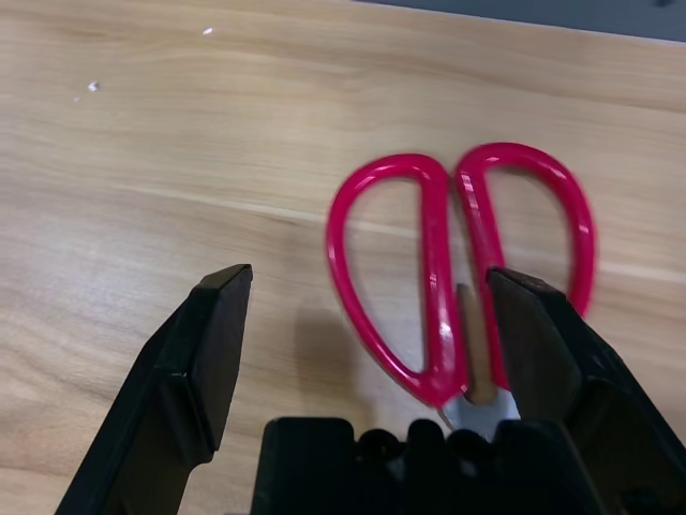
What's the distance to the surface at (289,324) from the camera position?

roughly 142 mm

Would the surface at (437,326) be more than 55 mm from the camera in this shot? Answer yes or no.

yes

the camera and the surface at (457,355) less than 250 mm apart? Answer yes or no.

yes

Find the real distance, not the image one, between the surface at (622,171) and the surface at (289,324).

roughly 130 mm

